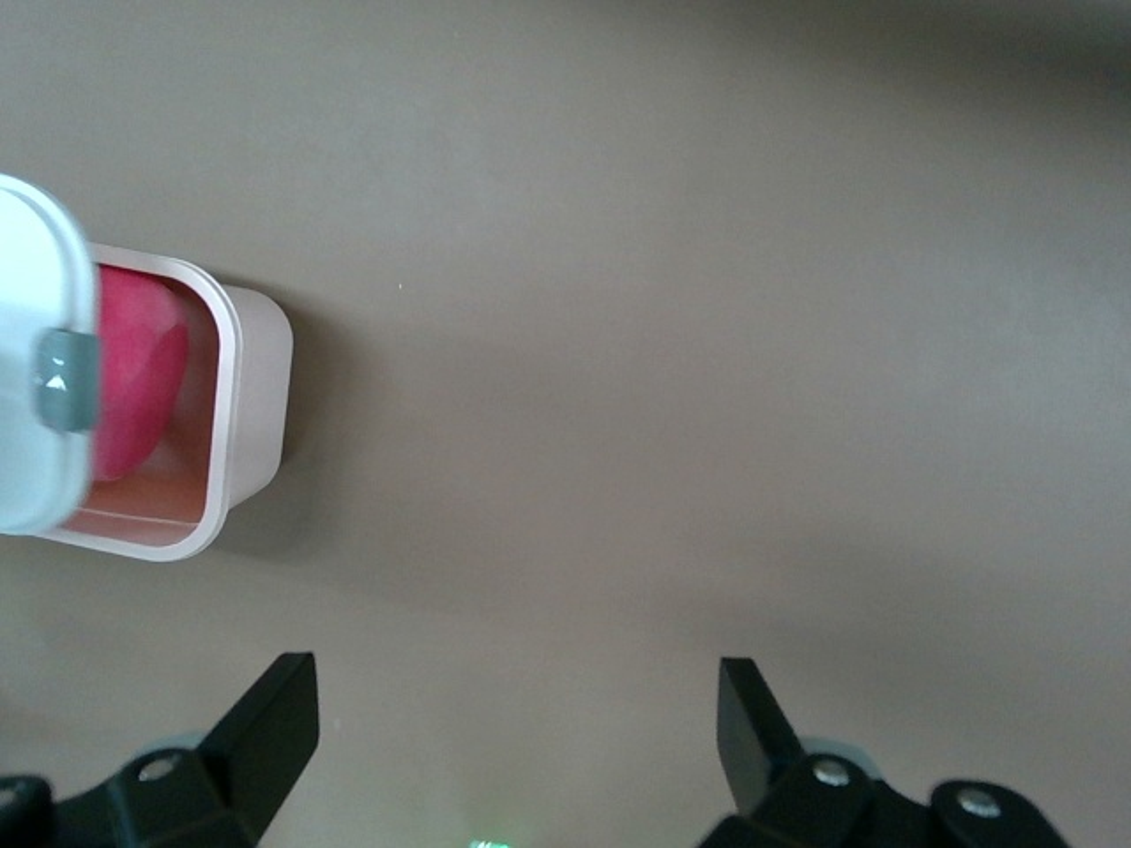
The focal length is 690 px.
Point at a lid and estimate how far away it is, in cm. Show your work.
Location: (48, 295)
Edges: (49, 196), (49, 527)
Size in pixels = 527 - 196 = 331 px
Physical size ~ 21.0 cm
Depth = focal length * physical size / size in pixels = 690 * 21.0 / 331 = 43.8 cm
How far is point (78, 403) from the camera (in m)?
0.42
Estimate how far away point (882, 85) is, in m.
0.55
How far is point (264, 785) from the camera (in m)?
0.13
